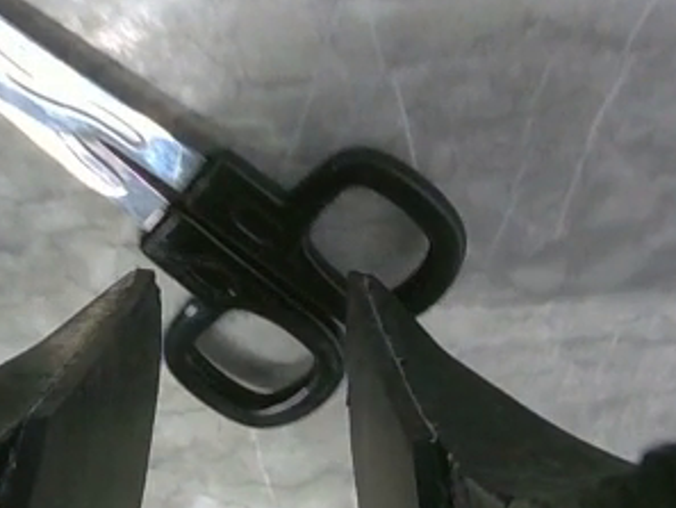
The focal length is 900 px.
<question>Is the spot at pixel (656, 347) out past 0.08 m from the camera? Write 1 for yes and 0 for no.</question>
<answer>1</answer>
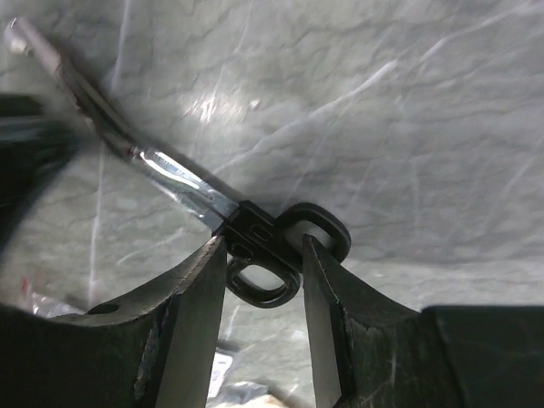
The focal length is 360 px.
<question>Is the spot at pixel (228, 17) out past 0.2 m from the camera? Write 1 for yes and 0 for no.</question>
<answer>0</answer>
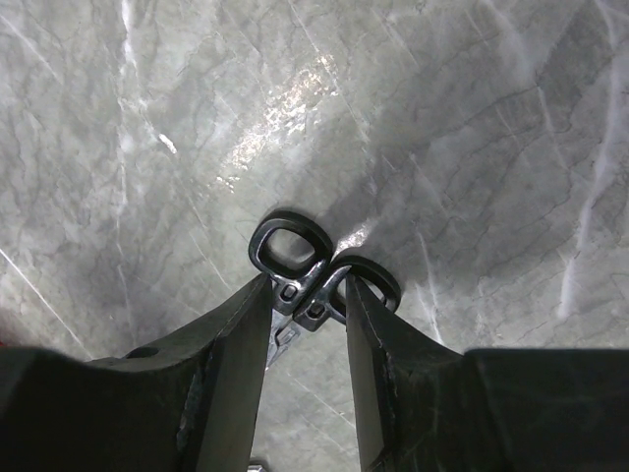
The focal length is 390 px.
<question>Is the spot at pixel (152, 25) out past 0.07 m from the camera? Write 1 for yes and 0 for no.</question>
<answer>1</answer>
